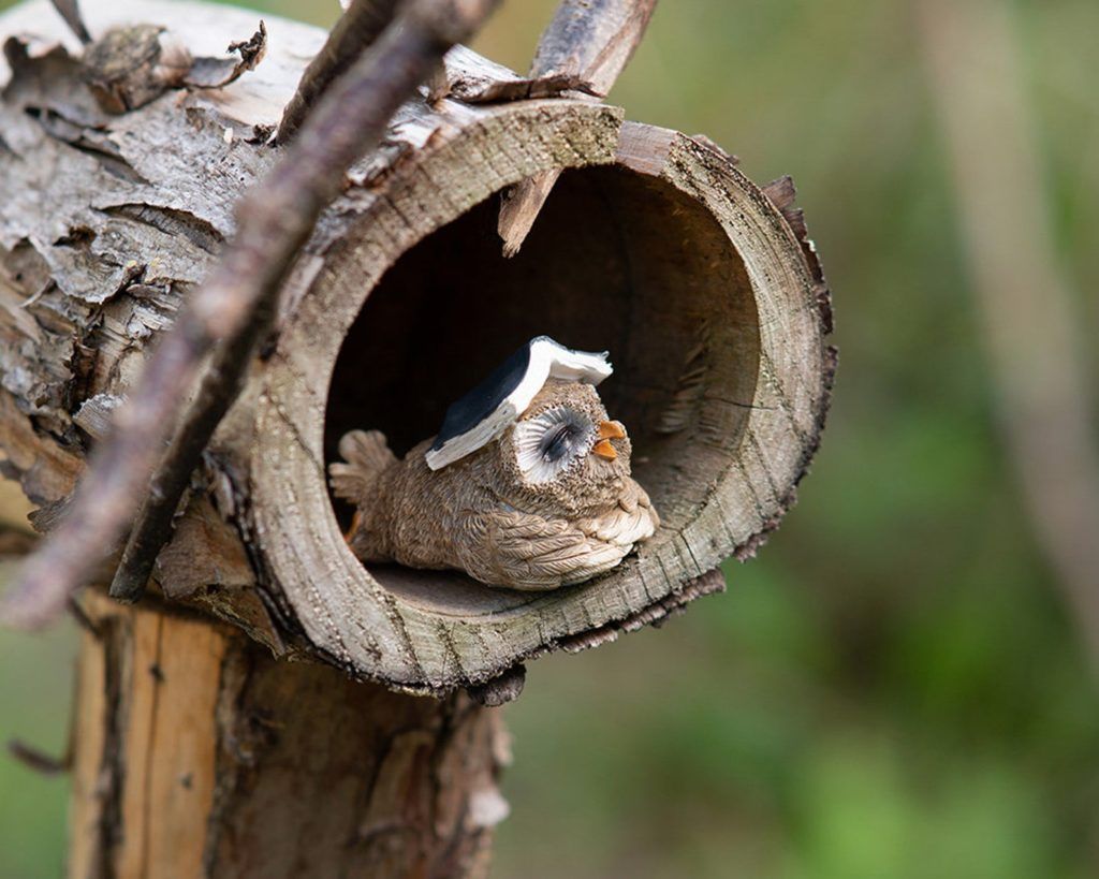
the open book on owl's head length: 4.9 centimeters.
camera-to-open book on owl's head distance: 40.5 centimeters.
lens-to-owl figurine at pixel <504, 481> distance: 41.4 centimeters.
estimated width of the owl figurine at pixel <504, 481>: 5.0 centimeters.
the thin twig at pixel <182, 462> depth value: 35.9 centimeters.
